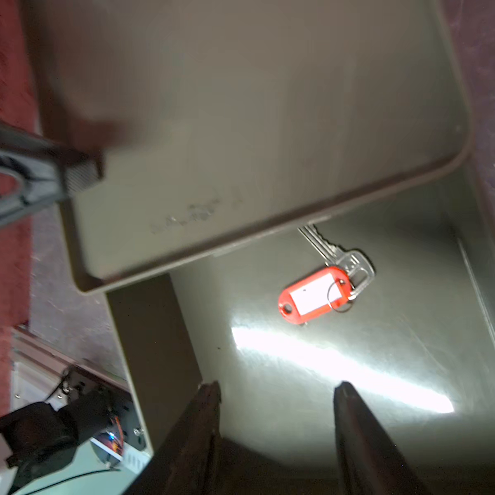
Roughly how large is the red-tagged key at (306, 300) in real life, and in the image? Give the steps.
Real size ≈ 4.9 cm
Opposite edges: (281, 314), (349, 278)
Apparent size = √((349 − 281)² + (314 − 278)²) = 77 px
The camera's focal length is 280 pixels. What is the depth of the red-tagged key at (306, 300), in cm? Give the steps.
Depth = focal length × real size ÷ apparent size = 280 × 4.9 ÷ 77 = 17.8 cm
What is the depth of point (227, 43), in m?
0.127
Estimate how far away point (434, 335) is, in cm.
14.9
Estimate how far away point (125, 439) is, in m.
0.447
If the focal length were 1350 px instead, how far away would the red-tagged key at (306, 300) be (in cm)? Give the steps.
Depth = focal length × real size ÷ apparent size = 1350 × 4.9 ÷ 77 = 85.9 cm
